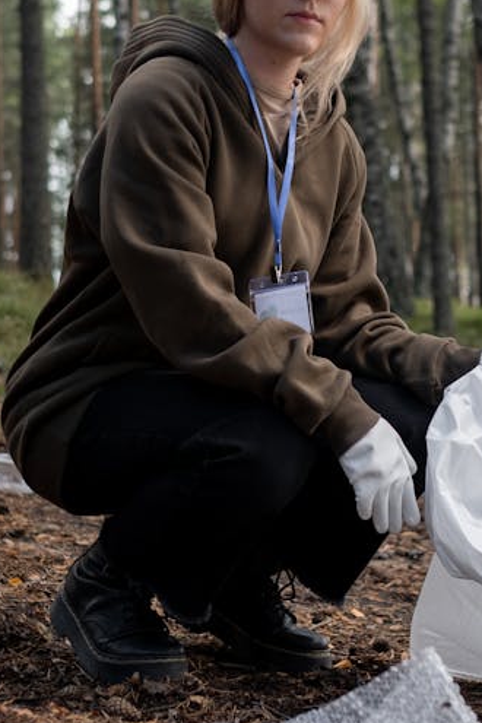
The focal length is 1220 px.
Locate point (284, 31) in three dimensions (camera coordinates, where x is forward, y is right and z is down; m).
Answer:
(2.51, 0.09, -0.68)

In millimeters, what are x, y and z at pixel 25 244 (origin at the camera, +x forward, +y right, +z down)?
(13508, -2362, -1290)

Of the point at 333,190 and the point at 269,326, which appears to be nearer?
the point at 269,326

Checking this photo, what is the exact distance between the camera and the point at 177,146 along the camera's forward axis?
7.68 ft

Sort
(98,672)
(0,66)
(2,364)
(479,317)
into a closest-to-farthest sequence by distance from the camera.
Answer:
(98,672) < (2,364) < (479,317) < (0,66)

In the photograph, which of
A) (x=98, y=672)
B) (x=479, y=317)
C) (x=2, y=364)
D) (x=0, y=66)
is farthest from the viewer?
(x=0, y=66)

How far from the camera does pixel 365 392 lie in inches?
105

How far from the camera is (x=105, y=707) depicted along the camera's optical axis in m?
2.34

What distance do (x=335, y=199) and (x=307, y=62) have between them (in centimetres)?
32

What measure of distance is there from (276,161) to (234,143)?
0.15 metres

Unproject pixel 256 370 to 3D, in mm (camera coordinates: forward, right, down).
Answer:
(2299, 30, 16)

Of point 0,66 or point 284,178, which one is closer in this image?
point 284,178

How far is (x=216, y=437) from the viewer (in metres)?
2.36

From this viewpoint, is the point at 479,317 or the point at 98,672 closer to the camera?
the point at 98,672

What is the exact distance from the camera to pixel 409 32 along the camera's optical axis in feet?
81.3

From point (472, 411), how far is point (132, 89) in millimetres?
931

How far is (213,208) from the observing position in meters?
2.48

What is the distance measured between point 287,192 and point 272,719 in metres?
1.07

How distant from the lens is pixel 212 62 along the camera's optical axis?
2.49m

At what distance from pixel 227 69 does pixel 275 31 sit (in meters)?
0.13

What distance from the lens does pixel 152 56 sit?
97.9 inches

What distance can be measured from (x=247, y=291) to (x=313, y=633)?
840mm

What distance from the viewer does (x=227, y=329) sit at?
229 cm
